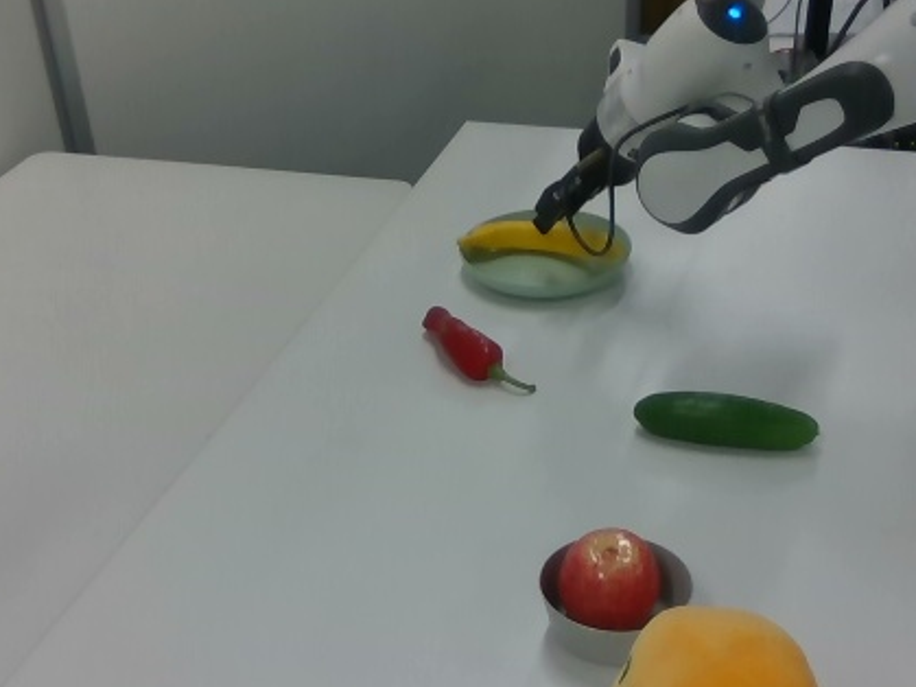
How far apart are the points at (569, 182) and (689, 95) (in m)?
0.192
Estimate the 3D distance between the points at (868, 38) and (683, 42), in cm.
19.7
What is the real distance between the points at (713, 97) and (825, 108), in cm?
18.6
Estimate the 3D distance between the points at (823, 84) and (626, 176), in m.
0.328
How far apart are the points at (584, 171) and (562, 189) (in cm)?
2.9
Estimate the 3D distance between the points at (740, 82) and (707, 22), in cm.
6.3
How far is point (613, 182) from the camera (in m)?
1.396
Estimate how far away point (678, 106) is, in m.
1.264
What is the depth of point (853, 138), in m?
1.089
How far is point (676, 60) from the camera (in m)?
1.227
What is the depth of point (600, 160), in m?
1.375
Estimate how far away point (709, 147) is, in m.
1.166
